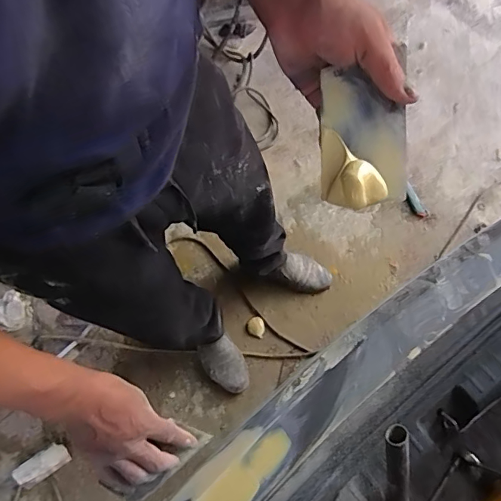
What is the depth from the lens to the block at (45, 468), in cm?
117.4
